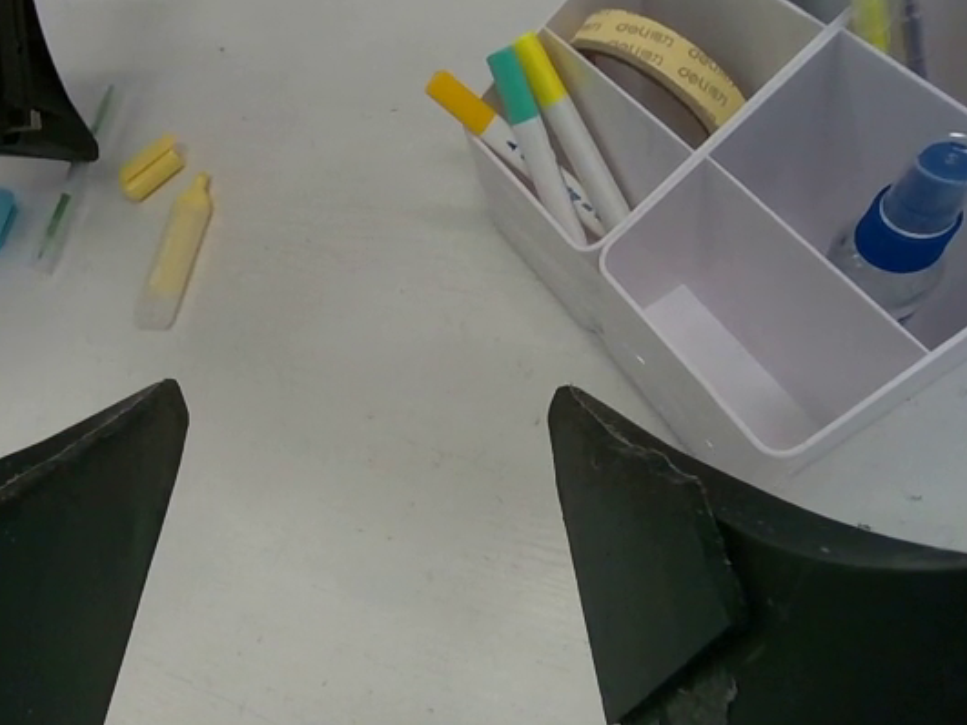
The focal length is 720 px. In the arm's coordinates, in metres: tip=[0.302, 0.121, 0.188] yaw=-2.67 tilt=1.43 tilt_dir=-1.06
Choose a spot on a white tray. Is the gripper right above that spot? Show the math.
White tray: at (716, 299)
Spot straight below the gripper: (495, 571)
Offset right in the image ≈ 0.104 m
Offset up in the image ≈ 0.101 m
Image right, in the arm's axes = (cos(yaw), sin(yaw)) = (cos(-2.67), sin(-2.67)) = (-0.891, -0.454)
Image up, in the arm's axes = (-sin(yaw), cos(yaw)) = (0.454, -0.891)
Move = offset right · image right + offset up · image up = 0.104 · (-0.891, -0.454) + 0.101 · (0.454, -0.891) = (-0.047, -0.137) m
Goal = tip + move = (0.302, 0.121) + (-0.047, -0.137) = (0.255, -0.016) m
Distance to move = √((-0.047)² + (-0.137)²) = 0.145 m
Lined up (within 0.02 m)? 0.145 ≥ 0.02, so no
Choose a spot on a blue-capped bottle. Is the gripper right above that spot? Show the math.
Blue-capped bottle: at (891, 254)
Spot straight below the gripper: (495, 571)
Offset right in the image ≈ 0.135 m
Offset up in the image ≈ 0.060 m
Image right, in the arm's axes = (cos(yaw), sin(yaw)) = (cos(-2.67), sin(-2.67)) = (-0.891, -0.454)
Image up, in the arm's axes = (-sin(yaw), cos(yaw)) = (0.454, -0.891)
Move = offset right · image right + offset up · image up = 0.135 · (-0.891, -0.454) + 0.060 · (0.454, -0.891) = (-0.093, -0.115) m
Goal = tip + move = (0.302, 0.121) + (-0.093, -0.115) = (0.209, 0.006) m
Distance to move = √((-0.093)² + (-0.115)²) = 0.148 m
Lined up (within 0.02 m)? 0.148 ≥ 0.02, so no
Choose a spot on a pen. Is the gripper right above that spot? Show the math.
Pen: at (507, 68)
Spot straight below the gripper: (495, 571)
Offset right in the image ≈ 0.031 m
Offset up in the image ≈ 0.176 m
Image right, in the arm's axes = (cos(yaw), sin(yaw)) = (cos(-2.67), sin(-2.67)) = (-0.891, -0.454)
Image up, in the arm's axes = (-sin(yaw), cos(yaw)) = (0.454, -0.891)
Move = offset right · image right + offset up · image up = 0.031 · (-0.891, -0.454) + 0.176 · (0.454, -0.891) = (0.052, -0.171) m
Goal = tip + move = (0.302, 0.121) + (0.052, -0.171) = (0.354, -0.050) m
Distance to move = √(0.052² + (-0.171)²) = 0.179 m
Lined up (within 0.02 m)? 0.179 ≥ 0.02, so no
